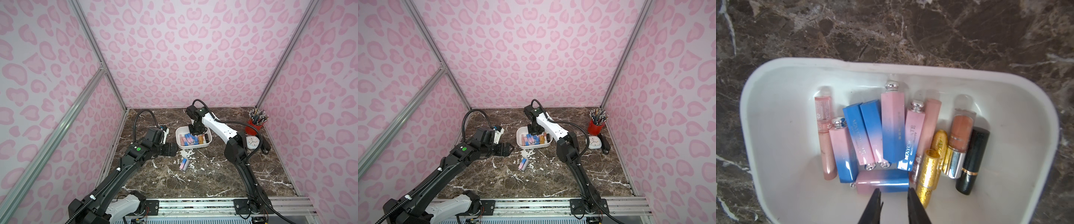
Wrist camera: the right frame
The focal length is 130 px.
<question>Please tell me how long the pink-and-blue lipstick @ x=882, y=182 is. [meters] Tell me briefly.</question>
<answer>The true length of the pink-and-blue lipstick @ x=882, y=182, not its pixel size, is 0.069 m.</answer>
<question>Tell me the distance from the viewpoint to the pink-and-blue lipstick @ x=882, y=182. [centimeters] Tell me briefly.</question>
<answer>The pink-and-blue lipstick @ x=882, y=182 appears at a camera distance of 15.8 cm.</answer>
